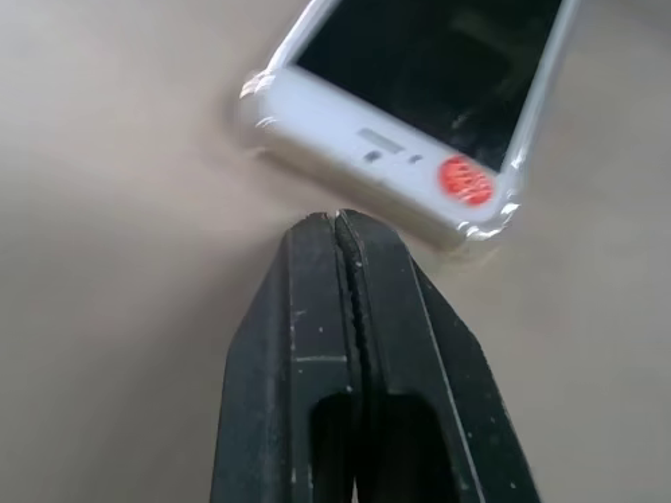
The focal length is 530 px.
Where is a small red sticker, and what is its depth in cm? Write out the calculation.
Location: (465, 178)
Opposite edges: (439, 168), (493, 195)
Span in pixels = √((493 − 439)² + (195 − 168)²) = 60 px
True span ≈ 1.2 cm
Distance = focal length × true span / span in pixels = 530 × 1.2 / 60 = 10.6 cm
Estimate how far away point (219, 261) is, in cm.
9.8
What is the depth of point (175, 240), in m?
0.099
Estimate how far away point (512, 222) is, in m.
0.115
